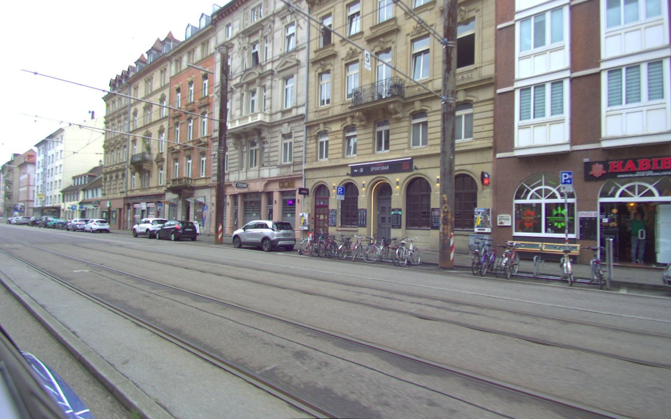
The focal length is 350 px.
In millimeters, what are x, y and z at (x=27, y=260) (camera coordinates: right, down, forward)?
(-10025, 1673, 11555)

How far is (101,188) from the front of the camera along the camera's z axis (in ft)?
170

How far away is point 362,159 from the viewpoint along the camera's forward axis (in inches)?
775

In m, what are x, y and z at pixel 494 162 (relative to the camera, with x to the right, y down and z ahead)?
(7.07, -1.90, 14.98)

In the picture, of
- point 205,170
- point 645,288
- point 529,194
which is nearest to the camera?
point 645,288

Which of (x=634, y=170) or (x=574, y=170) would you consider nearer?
(x=634, y=170)

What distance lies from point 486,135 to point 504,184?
2252mm

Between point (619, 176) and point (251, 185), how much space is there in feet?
69.7

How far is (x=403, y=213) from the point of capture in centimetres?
1784

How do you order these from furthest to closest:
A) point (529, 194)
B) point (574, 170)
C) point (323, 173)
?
1. point (323, 173)
2. point (529, 194)
3. point (574, 170)

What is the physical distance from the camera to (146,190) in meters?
39.6

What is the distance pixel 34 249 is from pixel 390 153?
57.1 ft

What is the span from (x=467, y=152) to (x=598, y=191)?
16.7 feet

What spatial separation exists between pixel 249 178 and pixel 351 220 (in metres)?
10.1

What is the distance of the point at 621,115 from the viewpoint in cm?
1194

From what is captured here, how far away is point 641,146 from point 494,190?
488 centimetres

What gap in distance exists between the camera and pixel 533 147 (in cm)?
1362

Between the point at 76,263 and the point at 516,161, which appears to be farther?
the point at 516,161

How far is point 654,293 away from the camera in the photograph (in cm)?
842

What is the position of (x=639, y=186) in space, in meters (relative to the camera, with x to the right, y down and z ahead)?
(10.57, -0.71, 11.93)

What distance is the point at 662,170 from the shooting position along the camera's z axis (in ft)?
37.6

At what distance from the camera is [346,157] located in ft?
68.2
